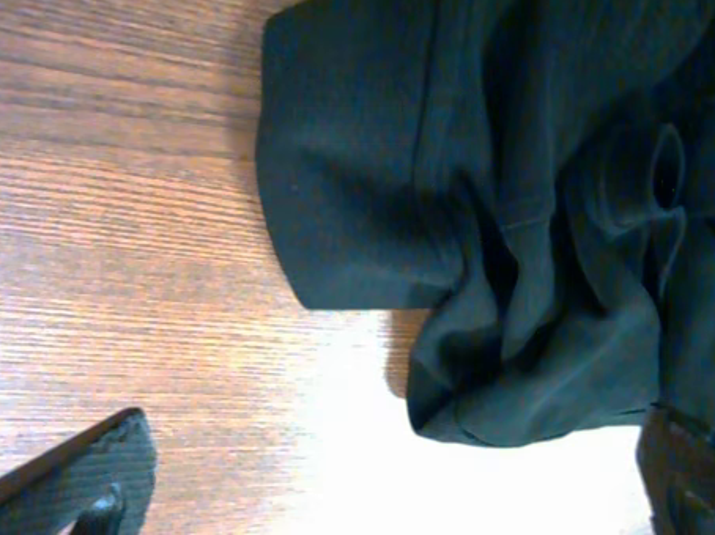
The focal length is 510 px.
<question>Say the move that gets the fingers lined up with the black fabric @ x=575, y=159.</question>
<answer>7.2 cm to the right and 1.5 cm up, roughly.</answer>
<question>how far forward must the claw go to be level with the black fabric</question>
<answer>13.2 cm.</answer>
